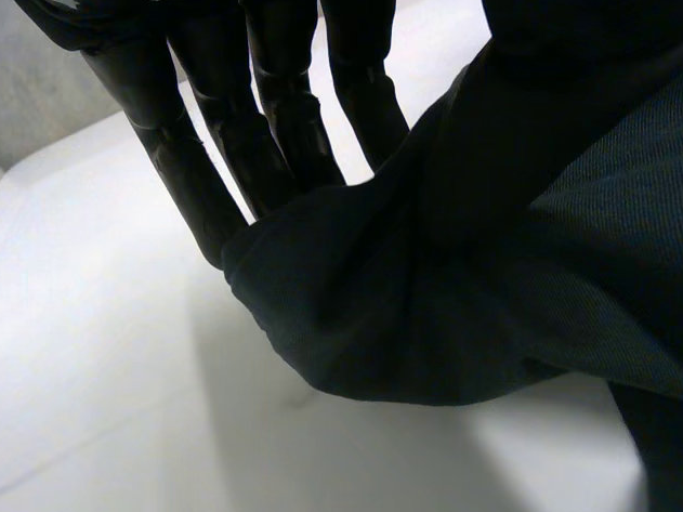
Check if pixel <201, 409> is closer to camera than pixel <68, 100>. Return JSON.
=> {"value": true}
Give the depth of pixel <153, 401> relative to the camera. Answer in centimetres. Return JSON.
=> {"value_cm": 17.1}
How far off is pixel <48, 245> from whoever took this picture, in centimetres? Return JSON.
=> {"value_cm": 30.9}
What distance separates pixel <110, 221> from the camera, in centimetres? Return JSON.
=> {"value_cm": 30.4}
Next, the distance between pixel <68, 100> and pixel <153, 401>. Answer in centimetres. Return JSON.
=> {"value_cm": 54.9}
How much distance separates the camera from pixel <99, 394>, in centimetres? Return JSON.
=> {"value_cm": 18.4}
